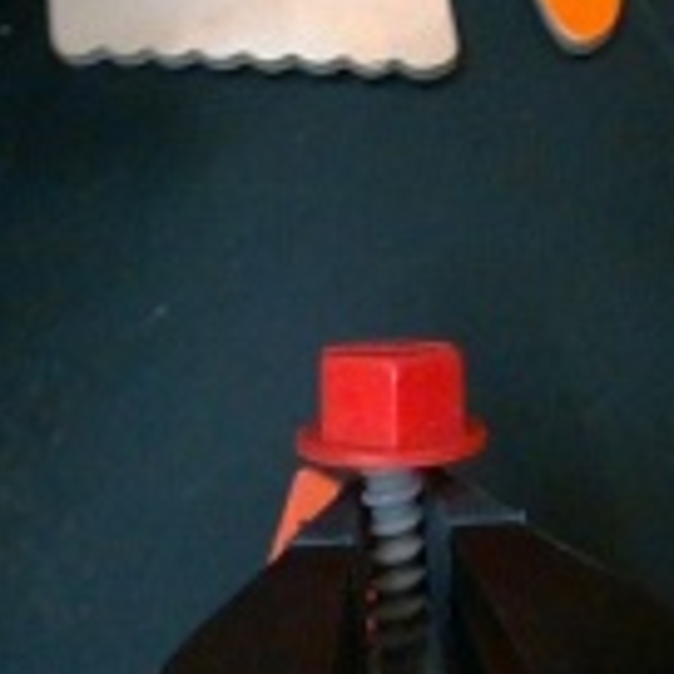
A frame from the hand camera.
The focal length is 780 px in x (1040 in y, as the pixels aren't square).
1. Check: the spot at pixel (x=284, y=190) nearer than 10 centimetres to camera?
nope
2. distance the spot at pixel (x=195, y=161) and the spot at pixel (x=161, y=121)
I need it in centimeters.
~1.4 centimetres
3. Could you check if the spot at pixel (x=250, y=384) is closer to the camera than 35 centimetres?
yep
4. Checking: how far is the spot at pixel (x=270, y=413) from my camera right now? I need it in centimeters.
~19.7 centimetres
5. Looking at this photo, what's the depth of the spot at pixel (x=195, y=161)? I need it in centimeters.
~21.5 centimetres
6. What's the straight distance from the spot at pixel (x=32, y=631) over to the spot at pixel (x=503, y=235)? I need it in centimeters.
~14.0 centimetres
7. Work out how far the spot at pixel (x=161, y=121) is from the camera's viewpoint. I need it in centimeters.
~21.9 centimetres
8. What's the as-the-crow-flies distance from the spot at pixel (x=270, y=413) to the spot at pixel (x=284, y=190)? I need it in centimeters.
~4.5 centimetres
